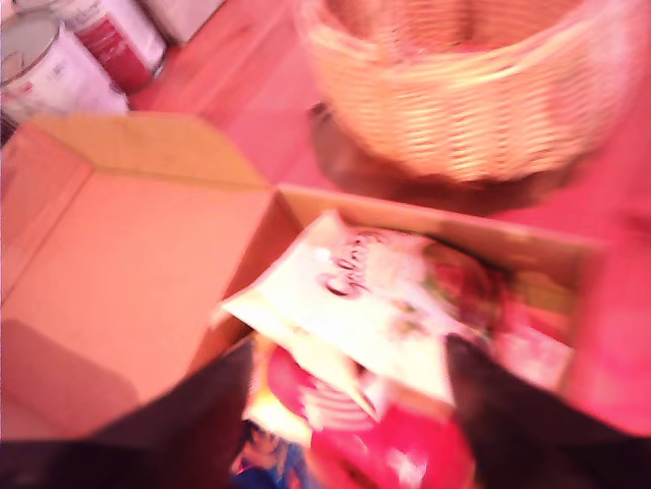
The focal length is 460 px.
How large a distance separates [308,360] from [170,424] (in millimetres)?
149

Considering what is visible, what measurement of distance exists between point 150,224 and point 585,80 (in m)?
0.295

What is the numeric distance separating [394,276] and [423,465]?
0.305 feet

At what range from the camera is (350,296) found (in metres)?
0.235

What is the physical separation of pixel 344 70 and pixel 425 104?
0.192ft

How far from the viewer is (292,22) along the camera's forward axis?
1.647 feet

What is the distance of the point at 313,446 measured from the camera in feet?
0.761

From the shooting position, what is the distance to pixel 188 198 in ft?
1.116

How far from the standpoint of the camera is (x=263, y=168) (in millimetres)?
414

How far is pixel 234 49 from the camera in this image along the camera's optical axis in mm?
509

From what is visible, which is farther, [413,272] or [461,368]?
[413,272]

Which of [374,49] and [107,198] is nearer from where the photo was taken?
[374,49]

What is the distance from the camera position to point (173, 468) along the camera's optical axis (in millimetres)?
86

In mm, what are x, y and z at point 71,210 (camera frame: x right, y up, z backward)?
(-217, 33, -386)

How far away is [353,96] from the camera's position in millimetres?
304

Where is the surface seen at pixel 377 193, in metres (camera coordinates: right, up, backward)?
(0.036, 0.046, -0.366)

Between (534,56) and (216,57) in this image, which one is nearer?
(534,56)
